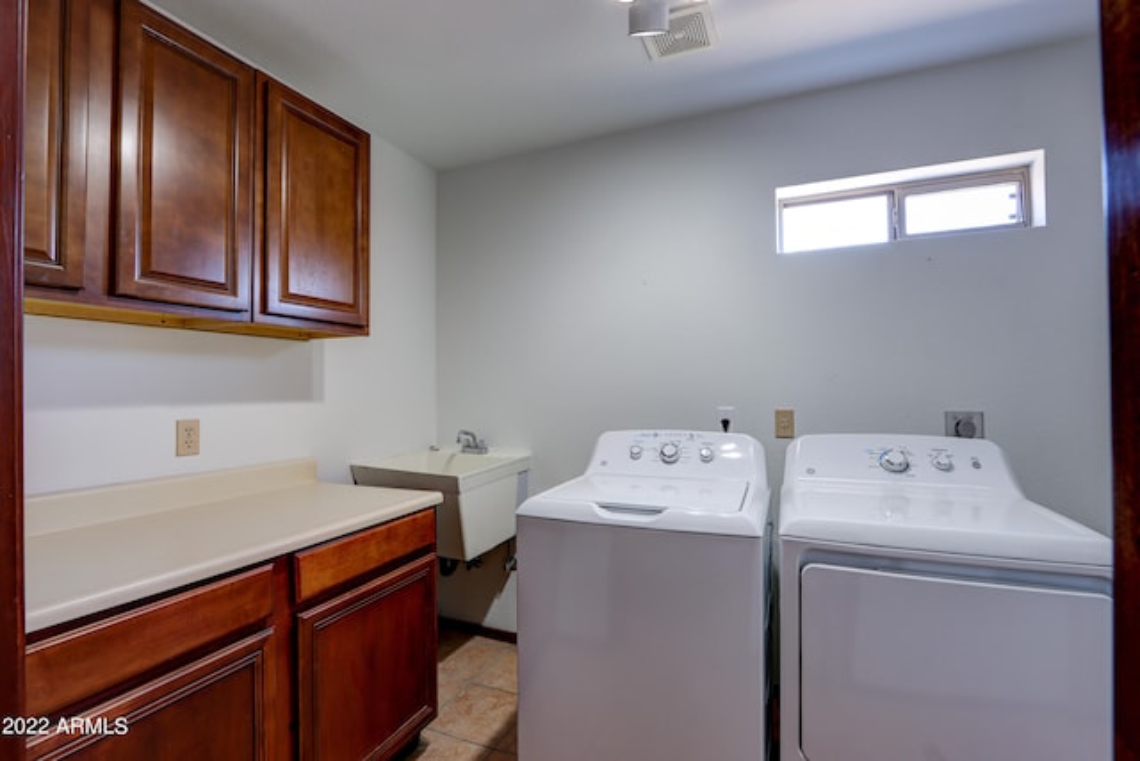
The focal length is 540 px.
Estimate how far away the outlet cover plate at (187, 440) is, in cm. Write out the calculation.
Endpoints: (187, 418), (187, 456)
Actual span ≈ 11.7 cm
Span in pixels = 456 − 418 = 38 px
Distance from the camera = focal length × actual span / span in pixels = 540 × 11.7 / 38 = 166.3 cm
